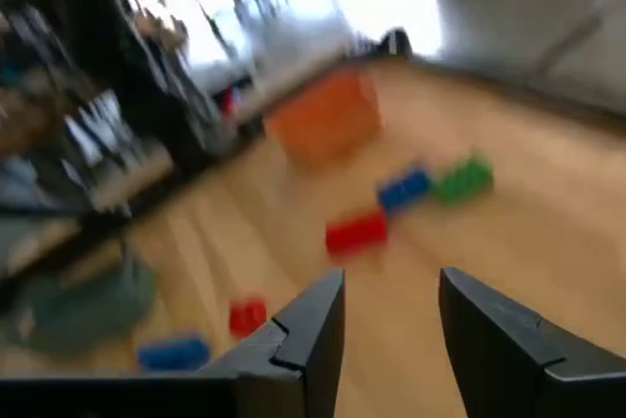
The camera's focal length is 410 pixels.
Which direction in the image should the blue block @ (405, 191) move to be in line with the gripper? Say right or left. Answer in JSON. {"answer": "left"}
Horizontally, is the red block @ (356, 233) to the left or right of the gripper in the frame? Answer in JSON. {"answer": "left"}
